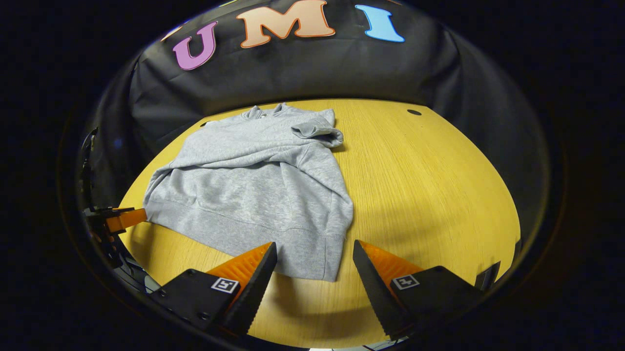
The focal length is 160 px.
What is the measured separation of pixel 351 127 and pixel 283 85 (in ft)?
1.272

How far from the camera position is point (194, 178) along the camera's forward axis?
0.777ft

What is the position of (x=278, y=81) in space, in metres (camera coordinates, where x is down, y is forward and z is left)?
(-0.441, 0.492, 0.137)

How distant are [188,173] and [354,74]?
0.646 meters

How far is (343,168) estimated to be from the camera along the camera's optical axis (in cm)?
23.9

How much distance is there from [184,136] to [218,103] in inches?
9.07

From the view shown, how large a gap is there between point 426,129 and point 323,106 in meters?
0.334

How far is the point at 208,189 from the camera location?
0.688 feet

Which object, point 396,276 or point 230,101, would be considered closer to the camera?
point 396,276

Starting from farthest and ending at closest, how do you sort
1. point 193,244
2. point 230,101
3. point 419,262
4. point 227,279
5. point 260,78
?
point 230,101 → point 260,78 → point 193,244 → point 419,262 → point 227,279

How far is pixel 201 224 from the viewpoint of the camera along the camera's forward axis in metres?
0.166

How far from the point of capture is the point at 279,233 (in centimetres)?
16.3

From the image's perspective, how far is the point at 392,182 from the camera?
20.7 cm

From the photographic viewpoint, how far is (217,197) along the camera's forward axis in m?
0.202

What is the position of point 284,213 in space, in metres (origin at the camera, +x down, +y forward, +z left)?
(0.047, 0.183, 0.034)

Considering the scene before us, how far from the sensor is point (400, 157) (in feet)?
0.810

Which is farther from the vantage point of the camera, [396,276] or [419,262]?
[419,262]

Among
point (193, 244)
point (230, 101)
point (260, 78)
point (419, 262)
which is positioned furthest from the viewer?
point (230, 101)

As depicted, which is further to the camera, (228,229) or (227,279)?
(228,229)

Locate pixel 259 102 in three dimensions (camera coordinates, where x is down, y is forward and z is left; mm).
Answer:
(-373, 560, 227)

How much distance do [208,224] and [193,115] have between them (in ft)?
2.470

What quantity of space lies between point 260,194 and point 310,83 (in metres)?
0.539

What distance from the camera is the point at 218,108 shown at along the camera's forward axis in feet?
1.854
